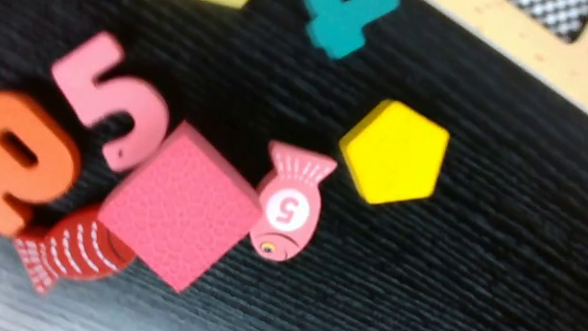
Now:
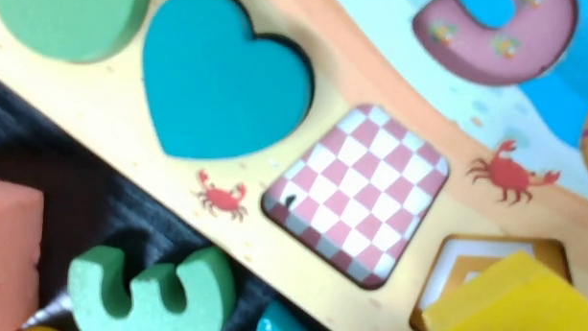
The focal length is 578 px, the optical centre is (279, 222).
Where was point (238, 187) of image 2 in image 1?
out of view
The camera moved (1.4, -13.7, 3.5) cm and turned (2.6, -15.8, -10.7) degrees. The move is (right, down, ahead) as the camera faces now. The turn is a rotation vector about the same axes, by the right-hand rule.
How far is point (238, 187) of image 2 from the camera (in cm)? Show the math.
In image 1: out of view, so can't triangulate
Estimated depth ≈ 9.9 cm
